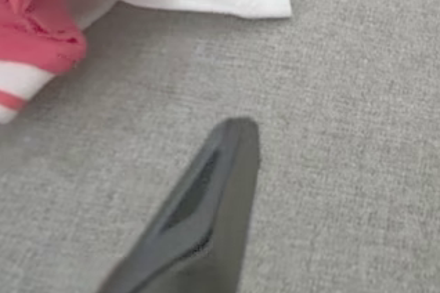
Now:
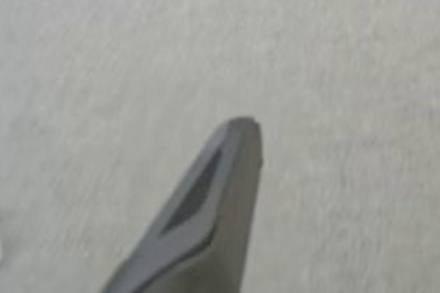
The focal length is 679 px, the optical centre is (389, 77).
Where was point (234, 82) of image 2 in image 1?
out of view
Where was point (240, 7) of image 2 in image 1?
out of view
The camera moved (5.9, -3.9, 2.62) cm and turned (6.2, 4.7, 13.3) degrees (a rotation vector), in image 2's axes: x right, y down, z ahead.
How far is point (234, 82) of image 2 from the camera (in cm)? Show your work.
In image 1: out of view, so can't triangulate
Depth by eye ~ 25.4 cm
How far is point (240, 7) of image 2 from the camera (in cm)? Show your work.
In image 1: out of view, so can't triangulate
Depth by eye ~ 30.0 cm
